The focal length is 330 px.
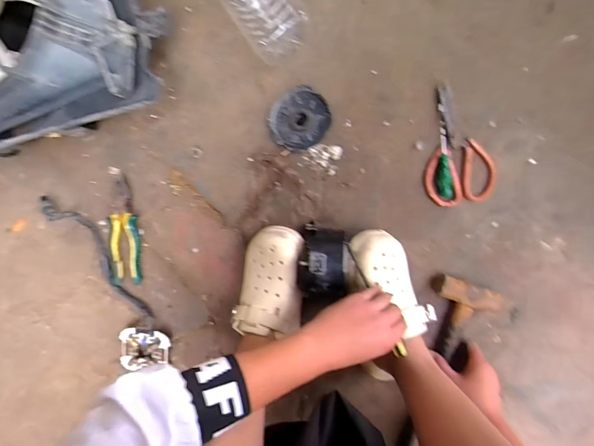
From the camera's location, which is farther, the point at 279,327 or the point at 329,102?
the point at 329,102

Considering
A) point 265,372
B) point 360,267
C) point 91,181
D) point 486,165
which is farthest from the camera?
point 91,181

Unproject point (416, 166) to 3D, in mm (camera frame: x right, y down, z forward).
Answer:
(202, -96, 552)

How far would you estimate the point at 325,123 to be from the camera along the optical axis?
0.549 m

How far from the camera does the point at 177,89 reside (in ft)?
1.847

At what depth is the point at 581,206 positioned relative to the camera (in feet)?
1.749

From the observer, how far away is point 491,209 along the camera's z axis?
0.545 meters

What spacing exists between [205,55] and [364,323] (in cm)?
49.2

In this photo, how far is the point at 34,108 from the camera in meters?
0.511

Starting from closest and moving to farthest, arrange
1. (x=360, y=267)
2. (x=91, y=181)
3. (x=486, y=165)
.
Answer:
(x=360, y=267), (x=486, y=165), (x=91, y=181)

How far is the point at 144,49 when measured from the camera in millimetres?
480

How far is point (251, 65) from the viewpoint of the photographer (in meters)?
0.545

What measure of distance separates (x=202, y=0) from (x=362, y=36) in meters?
0.274

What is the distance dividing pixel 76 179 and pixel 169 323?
12.19 inches

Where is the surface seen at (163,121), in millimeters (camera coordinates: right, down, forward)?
(-233, -178, 571)

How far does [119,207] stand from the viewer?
0.570m

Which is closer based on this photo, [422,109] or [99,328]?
[422,109]

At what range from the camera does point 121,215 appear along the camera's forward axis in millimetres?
565

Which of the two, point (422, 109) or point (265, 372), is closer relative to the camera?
point (265, 372)

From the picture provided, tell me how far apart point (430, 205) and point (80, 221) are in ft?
1.986

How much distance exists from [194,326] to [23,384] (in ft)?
1.204

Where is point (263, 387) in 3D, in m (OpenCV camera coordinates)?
(-0.034, 0.168, 0.335)

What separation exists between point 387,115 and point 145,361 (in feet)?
1.982
